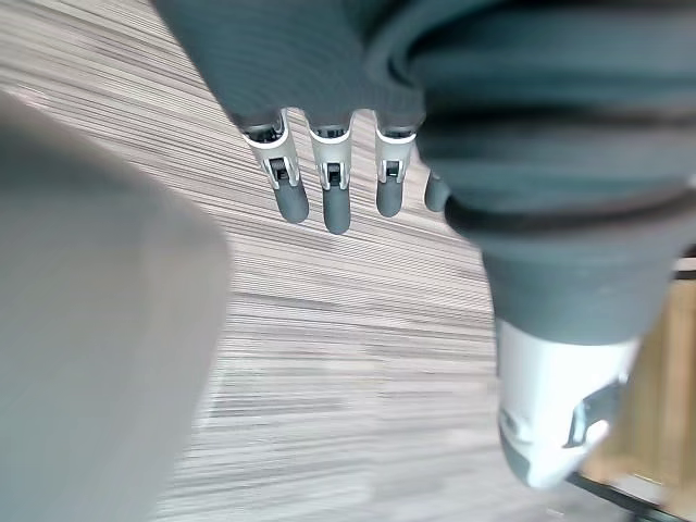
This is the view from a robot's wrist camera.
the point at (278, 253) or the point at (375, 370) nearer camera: the point at (278, 253)
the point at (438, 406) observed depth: 0.735 m
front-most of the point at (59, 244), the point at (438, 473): the point at (59, 244)
